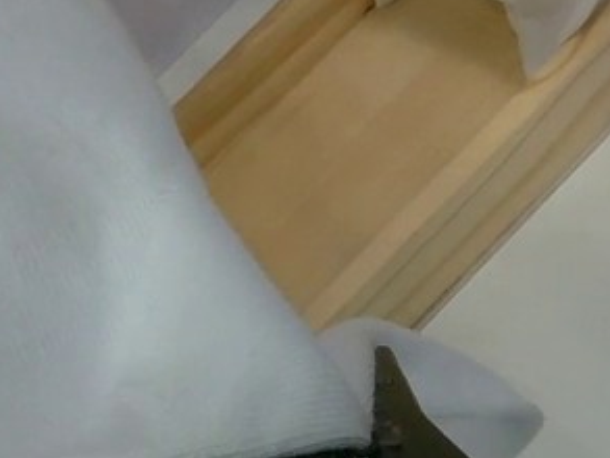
**I want to know how far the spot at (x=236, y=413) is from the camera. Measure in centimetres.**
Approximately 10.1 cm.

**Depth estimate for the spot at (x=242, y=379), please. Measure in centimetres.**
Roughly 10.4 cm from the viewpoint.

**Looking at this photo, what's the depth of the spot at (x=142, y=273) (centimetres)?**
Approximately 11.6 cm.

**How far from the camera would you say the spot at (x=577, y=123) is (centimetres)?**
Depth: 38.9 cm.

**If I'm looking through this camera, how far away is the spot at (x=300, y=259) (centimetres)?**
The depth is 46.8 cm.

**what depth is the spot at (x=573, y=161) at
Measure in centimetres.**
Somewhere near 40.1 cm.

